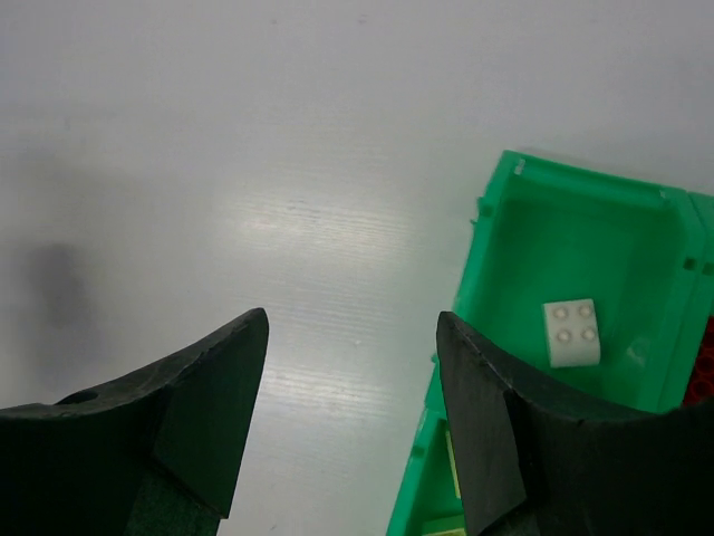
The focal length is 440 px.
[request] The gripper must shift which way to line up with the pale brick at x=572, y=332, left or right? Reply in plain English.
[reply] The pale brick at x=572, y=332 is positioned to the gripper's right.
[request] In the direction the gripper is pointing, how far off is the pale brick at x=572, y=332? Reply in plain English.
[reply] For the fingertips to be even with the pale brick at x=572, y=332, the arm must advance 2.9 in.
